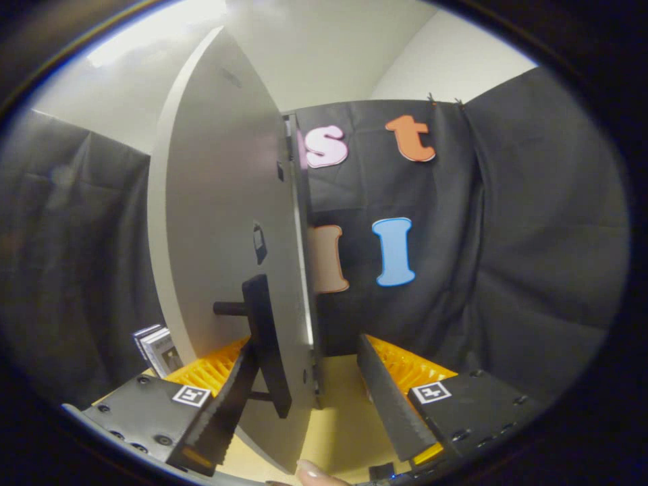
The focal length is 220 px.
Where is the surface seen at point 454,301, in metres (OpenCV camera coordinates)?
(0.585, 0.289, 0.830)

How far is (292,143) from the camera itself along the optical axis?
0.444 metres

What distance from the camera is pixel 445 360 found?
874 mm

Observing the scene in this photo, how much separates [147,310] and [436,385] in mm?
1229

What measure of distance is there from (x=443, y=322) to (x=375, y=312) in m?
0.340

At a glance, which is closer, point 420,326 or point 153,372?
point 153,372

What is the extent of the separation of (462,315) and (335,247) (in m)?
0.710

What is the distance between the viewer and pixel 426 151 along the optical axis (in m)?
0.785

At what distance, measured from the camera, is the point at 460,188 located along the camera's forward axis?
75.5 cm

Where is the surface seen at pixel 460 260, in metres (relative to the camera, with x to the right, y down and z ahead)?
(0.576, 0.079, 0.802)

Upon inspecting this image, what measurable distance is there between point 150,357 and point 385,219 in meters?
1.105

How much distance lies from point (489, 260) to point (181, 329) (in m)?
0.993

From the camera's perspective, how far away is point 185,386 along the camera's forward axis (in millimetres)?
61

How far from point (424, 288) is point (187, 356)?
2.964 ft

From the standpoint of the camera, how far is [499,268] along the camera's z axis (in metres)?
0.670

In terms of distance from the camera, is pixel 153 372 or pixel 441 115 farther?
pixel 441 115

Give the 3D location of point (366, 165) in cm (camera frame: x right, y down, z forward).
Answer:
(17.5, -36.3, 84.6)

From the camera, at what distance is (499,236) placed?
669mm

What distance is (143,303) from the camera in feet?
2.595

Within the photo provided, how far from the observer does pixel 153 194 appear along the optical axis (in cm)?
9.3
